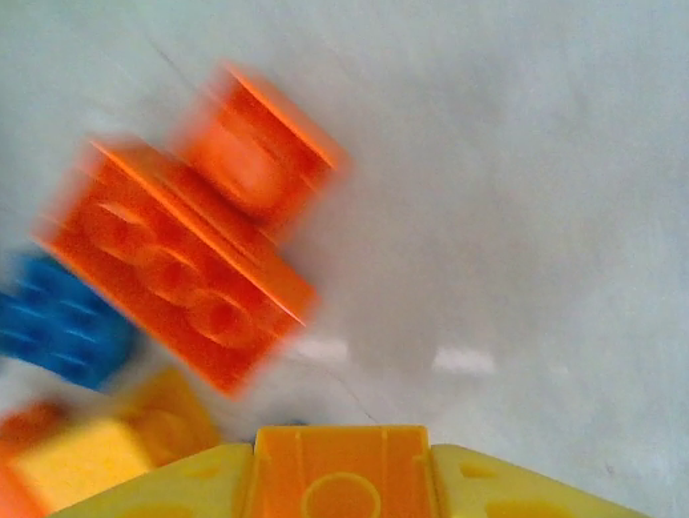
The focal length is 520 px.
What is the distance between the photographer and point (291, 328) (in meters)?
0.12

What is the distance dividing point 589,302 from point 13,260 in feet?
0.55

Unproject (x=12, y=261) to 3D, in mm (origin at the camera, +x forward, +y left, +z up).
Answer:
(159, 103, -1)

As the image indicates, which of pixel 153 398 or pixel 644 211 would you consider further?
pixel 153 398

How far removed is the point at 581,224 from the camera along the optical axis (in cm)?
12.8

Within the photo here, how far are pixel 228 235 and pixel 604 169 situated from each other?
90 mm

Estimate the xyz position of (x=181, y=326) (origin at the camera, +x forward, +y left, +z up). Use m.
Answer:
(0.131, 0.041, -0.017)

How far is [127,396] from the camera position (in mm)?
148

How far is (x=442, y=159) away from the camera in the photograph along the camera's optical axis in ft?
0.42

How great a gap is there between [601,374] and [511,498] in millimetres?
82

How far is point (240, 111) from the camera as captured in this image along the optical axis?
0.385 ft

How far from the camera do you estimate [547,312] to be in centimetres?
13.5

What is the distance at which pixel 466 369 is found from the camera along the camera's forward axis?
0.470ft

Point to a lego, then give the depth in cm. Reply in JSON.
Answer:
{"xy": [341, 508], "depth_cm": 7.4}

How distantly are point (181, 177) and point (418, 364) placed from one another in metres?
0.08

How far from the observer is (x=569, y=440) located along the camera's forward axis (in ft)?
0.47

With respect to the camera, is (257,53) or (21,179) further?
(21,179)
